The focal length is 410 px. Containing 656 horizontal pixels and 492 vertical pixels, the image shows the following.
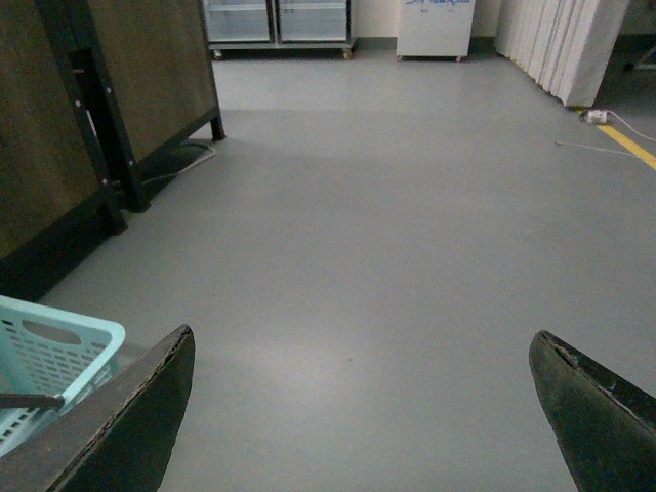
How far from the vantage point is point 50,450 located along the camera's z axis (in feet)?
0.202

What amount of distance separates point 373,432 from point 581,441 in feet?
2.000

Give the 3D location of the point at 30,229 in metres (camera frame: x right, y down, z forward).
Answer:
(-0.643, -0.047, 0.872)

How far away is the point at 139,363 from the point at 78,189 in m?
1.098

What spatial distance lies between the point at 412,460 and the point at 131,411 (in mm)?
618

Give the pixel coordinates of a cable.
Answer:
(621, 120)

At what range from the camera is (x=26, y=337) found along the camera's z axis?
58.3 centimetres

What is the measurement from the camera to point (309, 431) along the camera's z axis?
643mm

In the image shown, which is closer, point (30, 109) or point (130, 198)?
point (30, 109)

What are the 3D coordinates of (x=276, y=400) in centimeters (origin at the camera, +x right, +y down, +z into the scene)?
(-8.8, 25.3, 68.9)

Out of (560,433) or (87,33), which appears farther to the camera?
(87,33)

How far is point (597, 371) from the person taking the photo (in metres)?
0.081

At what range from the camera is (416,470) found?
585mm

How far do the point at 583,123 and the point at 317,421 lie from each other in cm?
198.3

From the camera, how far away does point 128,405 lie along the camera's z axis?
71 mm

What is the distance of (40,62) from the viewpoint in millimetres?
878

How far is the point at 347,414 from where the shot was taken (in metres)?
0.665
